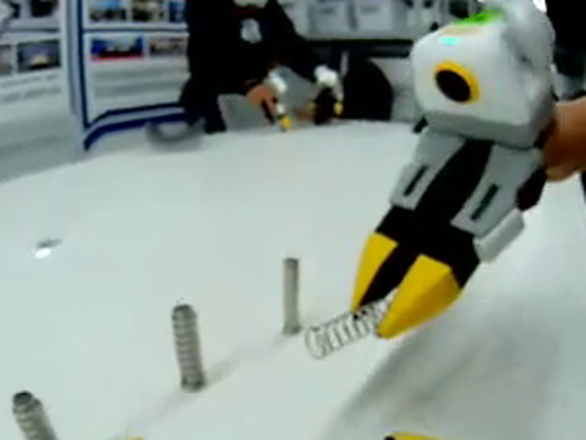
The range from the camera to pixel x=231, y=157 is 0.991 meters.
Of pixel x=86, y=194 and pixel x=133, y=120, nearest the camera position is pixel x=86, y=194.
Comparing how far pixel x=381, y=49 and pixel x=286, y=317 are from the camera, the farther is pixel x=381, y=49.
